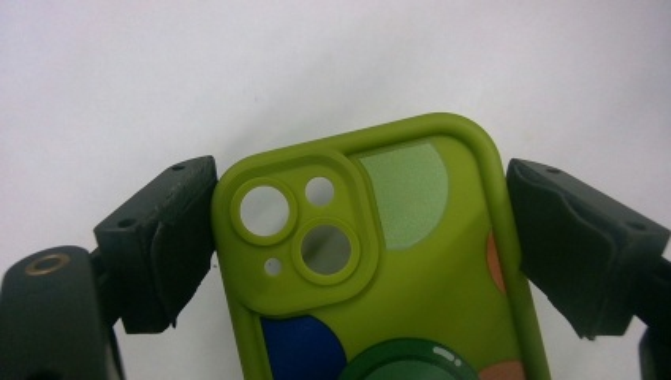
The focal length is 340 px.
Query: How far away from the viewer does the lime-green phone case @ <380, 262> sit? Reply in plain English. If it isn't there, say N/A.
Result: The camera sees the lime-green phone case @ <380, 262> at a depth of 0.086 m.
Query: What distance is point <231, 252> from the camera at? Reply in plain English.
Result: Point <231, 252> sits 0.087 m from the camera.
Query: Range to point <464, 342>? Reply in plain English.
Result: Seen from the camera, point <464, 342> lies at a depth of 0.085 m.
